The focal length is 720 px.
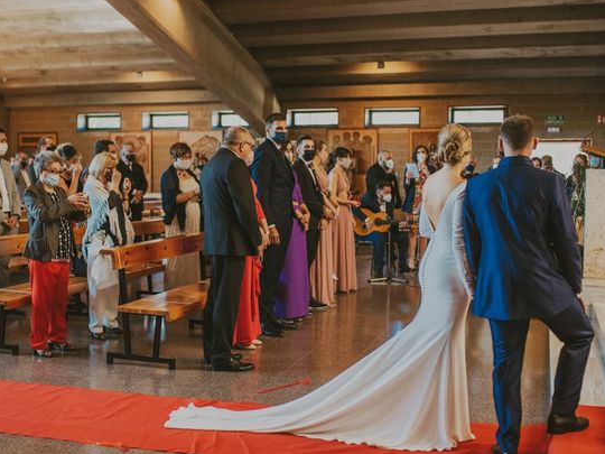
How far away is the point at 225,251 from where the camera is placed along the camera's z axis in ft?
16.1

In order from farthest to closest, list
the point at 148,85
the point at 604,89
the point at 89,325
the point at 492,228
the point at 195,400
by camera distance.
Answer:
the point at 148,85, the point at 604,89, the point at 89,325, the point at 195,400, the point at 492,228

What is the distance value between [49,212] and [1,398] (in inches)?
57.5

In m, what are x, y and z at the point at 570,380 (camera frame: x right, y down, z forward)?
(1.20, 0.69, 3.23)

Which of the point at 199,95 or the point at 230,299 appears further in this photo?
the point at 199,95

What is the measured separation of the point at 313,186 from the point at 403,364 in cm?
376

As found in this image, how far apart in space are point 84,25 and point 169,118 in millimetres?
4567

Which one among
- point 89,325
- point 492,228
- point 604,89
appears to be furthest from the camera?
point 604,89

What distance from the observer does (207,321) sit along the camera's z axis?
517 cm

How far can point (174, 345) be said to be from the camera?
574cm

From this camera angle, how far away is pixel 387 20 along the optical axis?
11256 mm

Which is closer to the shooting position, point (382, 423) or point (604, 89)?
point (382, 423)

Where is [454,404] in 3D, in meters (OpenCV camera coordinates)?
(0.72, 0.84, 3.44)

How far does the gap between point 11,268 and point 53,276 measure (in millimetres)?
2388

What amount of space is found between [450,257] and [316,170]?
413 centimetres

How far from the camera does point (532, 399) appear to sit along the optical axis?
171 inches

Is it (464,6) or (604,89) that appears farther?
(604,89)

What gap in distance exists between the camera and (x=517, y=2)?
1000cm

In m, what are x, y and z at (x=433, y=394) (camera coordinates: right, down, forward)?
(0.62, 0.79, 3.41)

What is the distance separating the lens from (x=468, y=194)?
128 inches

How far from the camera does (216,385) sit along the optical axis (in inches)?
182

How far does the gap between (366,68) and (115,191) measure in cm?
858

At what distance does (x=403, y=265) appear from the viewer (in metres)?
10.1
